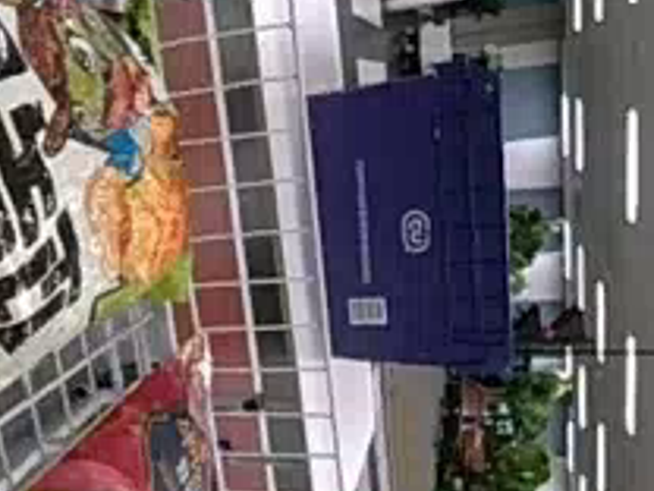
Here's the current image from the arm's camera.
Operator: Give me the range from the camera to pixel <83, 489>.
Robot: About 24.6 cm
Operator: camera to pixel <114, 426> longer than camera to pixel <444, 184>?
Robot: No
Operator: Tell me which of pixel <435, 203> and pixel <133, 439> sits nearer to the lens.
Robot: Pixel <133, 439>
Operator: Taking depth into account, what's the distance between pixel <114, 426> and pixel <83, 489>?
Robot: About 5.0 cm
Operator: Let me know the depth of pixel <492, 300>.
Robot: About 119.6 cm
